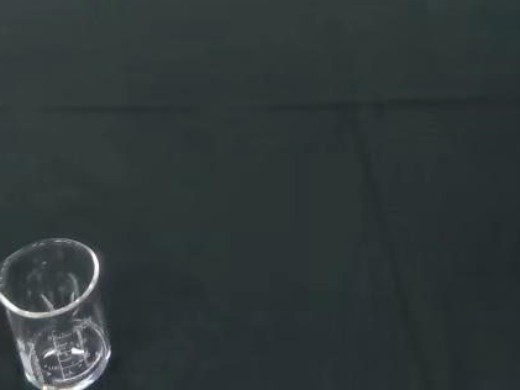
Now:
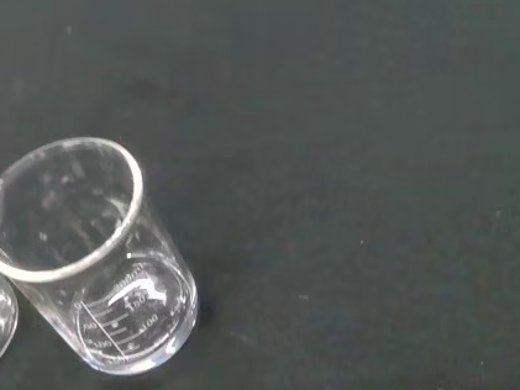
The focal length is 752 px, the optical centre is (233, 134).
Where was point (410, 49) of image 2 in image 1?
[262, 210]
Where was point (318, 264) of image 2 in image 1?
[188, 337]
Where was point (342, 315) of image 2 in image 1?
[200, 369]
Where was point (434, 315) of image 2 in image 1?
[254, 373]
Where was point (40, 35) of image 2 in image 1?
[9, 162]
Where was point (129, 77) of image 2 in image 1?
[73, 201]
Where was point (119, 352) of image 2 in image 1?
[61, 375]
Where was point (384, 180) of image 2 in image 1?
[236, 290]
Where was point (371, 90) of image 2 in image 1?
[234, 232]
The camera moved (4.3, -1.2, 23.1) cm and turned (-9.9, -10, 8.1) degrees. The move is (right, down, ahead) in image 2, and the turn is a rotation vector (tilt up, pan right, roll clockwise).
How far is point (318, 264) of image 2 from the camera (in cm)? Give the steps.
In image 1: (188, 337)
Lens distortion: small
Without the rotation = (188, 337) rotated by (9.9, 10, -8.1) degrees = (338, 199)
Parallax in y = 199 − 264 = -65 px
Pixels from centre = 199 − 134 = 65 px
Depth = (focal length × move down − pixels from centre × move ahead) / parallax = (752 × (-1.2) − 65 × 23.1) / (-65) = (-902.4 − 1501.5) / (-65) = -2403.9 / (-65) = 37.0 cm
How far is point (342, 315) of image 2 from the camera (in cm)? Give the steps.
In image 1: (200, 369)
Lens distortion: small
Without the rotation = (200, 369) rotated by (9.9, 10, -8.1) degrees = (354, 227)
Parallax in y = 227 − 315 = -88 px
Pixels from centre = 227 − 134 = 93 px
Depth = (focal length × move down − pixels from centre × move ahead) / parallax = (752 × (-1.2) − 93 × 23.1) / (-88) = (-902.4 − 2148.3) / (-88) = -3050.7 / (-88) = 34.7 cm
